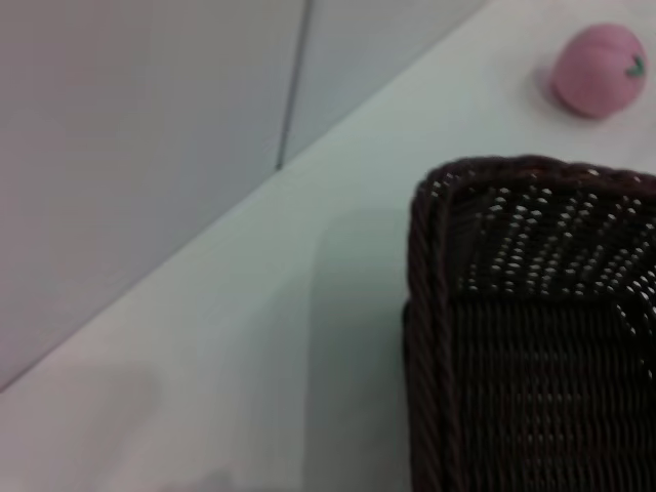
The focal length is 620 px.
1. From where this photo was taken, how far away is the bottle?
I can't tell, because I don't see any bottle.
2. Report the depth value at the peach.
Around 18.1 inches.
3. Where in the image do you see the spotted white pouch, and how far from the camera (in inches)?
I'd need a view that shows the spotted white pouch, and this one doesn't.
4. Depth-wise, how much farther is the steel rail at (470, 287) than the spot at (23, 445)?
This image doesn't seem to have a steel rail in it.
